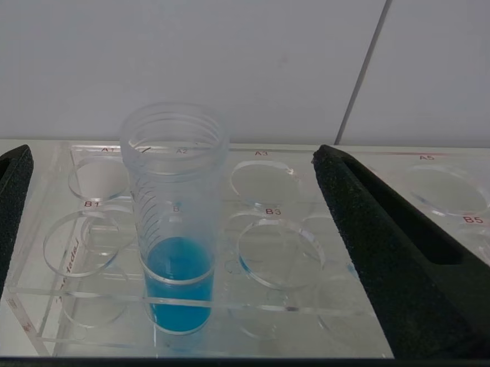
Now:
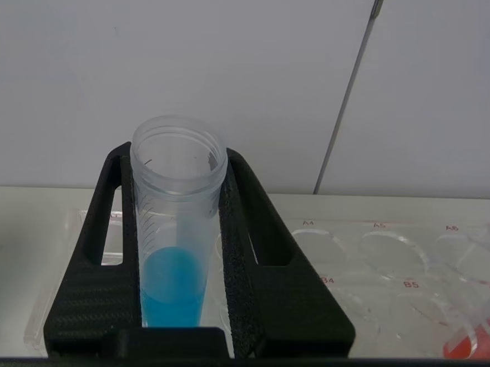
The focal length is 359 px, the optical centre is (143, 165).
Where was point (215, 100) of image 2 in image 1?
[228, 32]
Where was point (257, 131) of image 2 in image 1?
[275, 71]
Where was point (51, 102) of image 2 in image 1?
[42, 35]
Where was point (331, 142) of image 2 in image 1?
[359, 86]
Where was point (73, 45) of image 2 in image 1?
out of view
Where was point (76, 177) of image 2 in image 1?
[71, 127]
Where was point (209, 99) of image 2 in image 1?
[222, 31]
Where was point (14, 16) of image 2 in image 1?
out of view
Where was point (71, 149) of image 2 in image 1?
[65, 94]
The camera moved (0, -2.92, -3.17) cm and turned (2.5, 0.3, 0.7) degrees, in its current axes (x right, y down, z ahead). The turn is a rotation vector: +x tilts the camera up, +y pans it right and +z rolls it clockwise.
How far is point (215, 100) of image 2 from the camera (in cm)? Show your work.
Same point in image 1: (228, 32)
Lens distortion: small
With the camera's turn undone = (228, 32) rotated by (-2.5, -0.3, -0.7) degrees = (223, 49)
Parallax in y = 49 - 100 = -51 px
Pixels from centre = 49 - 165 = -116 px
Depth = (focal length * move down - pixels from centre * move ahead) / parallax = (359 * (-2.92) - (-116) * (-3.17)) / (-51) = (-1048.28 - 367.72) / (-51) = -1416 / (-51) = 27.8 cm
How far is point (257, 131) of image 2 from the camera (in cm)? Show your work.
Same point in image 1: (275, 71)
Lens distortion: small
With the camera's turn undone = (275, 71) rotated by (-2.5, -0.3, -0.7) degrees = (270, 86)
Parallax in y = 86 - 131 = -45 px
Pixels from centre = 86 - 165 = -79 px
Depth = (focal length * move down - pixels from centre * move ahead) / parallax = (359 * (-2.92) - (-79) * (-3.17)) / (-45) = (-1048.28 - 250.43) / (-45) = -1298.71 / (-45) = 28.9 cm
